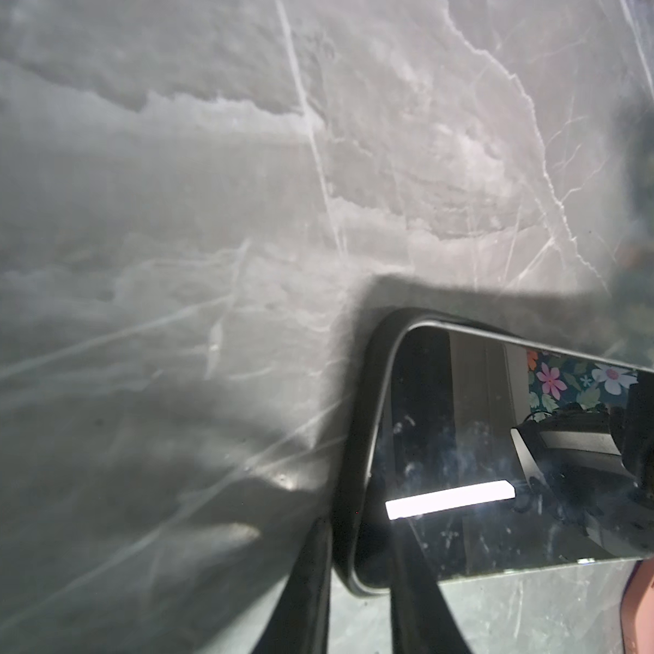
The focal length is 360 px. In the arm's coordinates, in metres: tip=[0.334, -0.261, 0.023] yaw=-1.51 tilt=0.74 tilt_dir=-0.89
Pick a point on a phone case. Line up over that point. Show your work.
Phone case: pixel (359, 419)
Spot straight below the gripper: (358, 539)
Error right in the image ~ 0.005 m
Error up in the image ~ 0.028 m
Image right, in the arm's axes = (cos(yaw), sin(yaw)) = (cos(-1.51), sin(-1.51)) = (0.061, -0.998)
Image up, in the arm's axes = (-sin(yaw), cos(yaw)) = (0.998, 0.061)
Move = error right * image right + error up * image up = 0.005 * (0.061, -0.998) + 0.028 * (0.998, 0.061) = (0.028, -0.003) m
Goal = tip + move = (0.334, -0.261) + (0.028, -0.003) = (0.362, -0.264) m
Length of the move = sqrt(0.028**2 + (-0.003)**2) = 0.028 m
Lined up already (within 0.02 m)? 0.028 >= 0.02, so no
